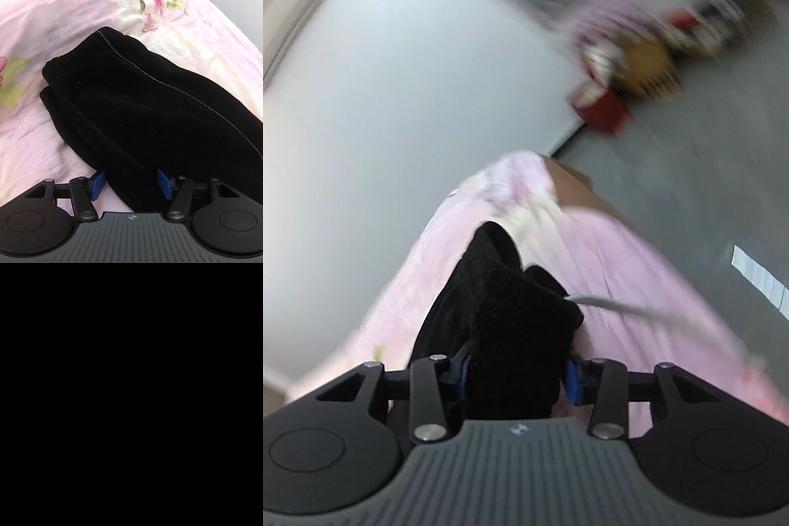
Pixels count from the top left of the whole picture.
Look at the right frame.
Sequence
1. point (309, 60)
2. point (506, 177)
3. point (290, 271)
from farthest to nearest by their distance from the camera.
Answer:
point (290, 271) → point (309, 60) → point (506, 177)

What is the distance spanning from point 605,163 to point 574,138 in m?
0.487

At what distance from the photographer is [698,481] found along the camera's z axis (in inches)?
1.47

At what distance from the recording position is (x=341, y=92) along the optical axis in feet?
3.809

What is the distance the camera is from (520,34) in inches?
52.98

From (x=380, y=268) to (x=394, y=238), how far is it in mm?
210

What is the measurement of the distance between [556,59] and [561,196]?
1526 millimetres

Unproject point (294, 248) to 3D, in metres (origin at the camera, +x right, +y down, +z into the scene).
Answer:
(-1.359, -0.098, 1.395)

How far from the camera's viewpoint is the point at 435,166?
1.513m

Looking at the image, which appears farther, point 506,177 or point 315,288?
point 315,288

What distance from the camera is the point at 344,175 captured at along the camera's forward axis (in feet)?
4.436

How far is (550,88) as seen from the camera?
61.07 inches

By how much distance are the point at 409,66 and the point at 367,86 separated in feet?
0.776

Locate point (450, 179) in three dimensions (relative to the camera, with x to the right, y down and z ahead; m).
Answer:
(-0.413, -0.458, 1.573)

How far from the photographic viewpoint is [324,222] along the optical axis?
141.0 cm

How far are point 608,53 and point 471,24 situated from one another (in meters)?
0.740

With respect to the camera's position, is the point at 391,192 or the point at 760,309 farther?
the point at 391,192

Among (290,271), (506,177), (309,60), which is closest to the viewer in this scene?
(506,177)

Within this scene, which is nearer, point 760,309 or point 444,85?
point 760,309

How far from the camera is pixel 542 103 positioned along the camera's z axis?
157.9cm

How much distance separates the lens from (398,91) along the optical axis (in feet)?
4.185

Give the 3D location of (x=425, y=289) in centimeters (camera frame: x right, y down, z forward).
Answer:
(-18.6, 4.8, 53.4)

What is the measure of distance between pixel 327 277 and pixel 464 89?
1341mm
